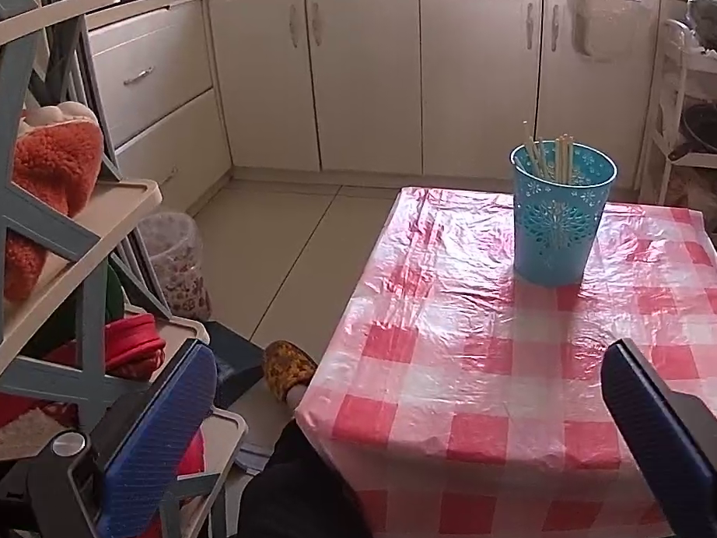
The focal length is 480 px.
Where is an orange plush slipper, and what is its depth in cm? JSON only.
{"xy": [57, 143], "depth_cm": 24.8}
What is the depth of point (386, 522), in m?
0.420
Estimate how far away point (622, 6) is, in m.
1.113
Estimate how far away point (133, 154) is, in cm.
119.6
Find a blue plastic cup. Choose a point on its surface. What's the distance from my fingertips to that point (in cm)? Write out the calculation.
Where the fingertips would meet: at (404, 333), depth: about 13.1 cm
Blue plastic cup: at (554, 217), depth: about 54.5 cm
Forward = object depth - fingertip depth = 54.5 - 13.1 = 41.4 cm
Right of the fingertips: about 17.5 cm
Down from the fingertips: about -2.4 cm
Distance = sqrt(forward^2 + right^2 + down^2) = sqrt(41.4^2 + 17.5^2 + (-2.4)^2) = 45.0 cm
